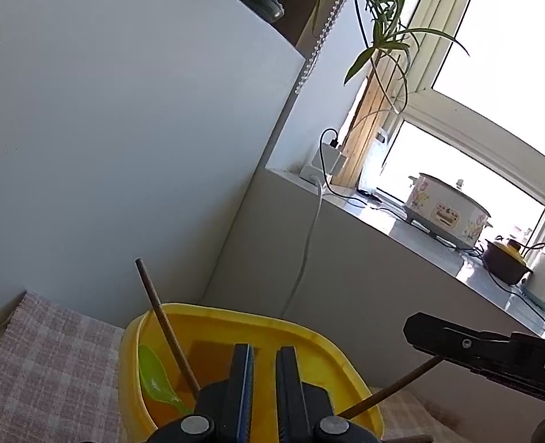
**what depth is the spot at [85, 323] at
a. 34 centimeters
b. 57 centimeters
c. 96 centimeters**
a.

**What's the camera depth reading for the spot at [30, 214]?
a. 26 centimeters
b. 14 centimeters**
a.

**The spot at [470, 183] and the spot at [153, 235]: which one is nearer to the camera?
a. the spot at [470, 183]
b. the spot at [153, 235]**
b.

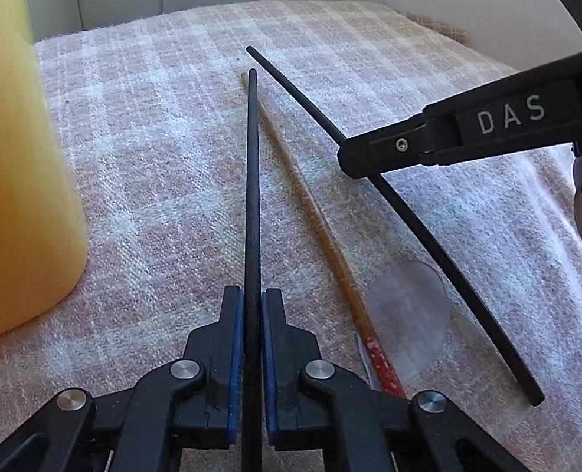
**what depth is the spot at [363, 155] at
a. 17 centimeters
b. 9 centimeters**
a.

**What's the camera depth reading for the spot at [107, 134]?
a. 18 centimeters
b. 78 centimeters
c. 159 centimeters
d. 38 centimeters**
a.

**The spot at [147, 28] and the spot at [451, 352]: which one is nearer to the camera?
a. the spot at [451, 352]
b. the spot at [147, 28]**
a.

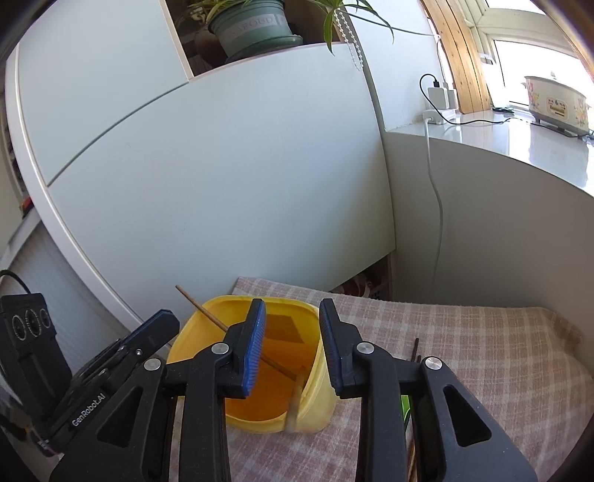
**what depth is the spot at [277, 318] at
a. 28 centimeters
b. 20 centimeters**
b.

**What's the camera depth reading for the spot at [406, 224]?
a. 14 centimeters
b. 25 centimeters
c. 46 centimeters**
c.

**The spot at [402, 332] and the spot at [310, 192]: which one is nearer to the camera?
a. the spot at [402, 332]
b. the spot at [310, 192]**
a.

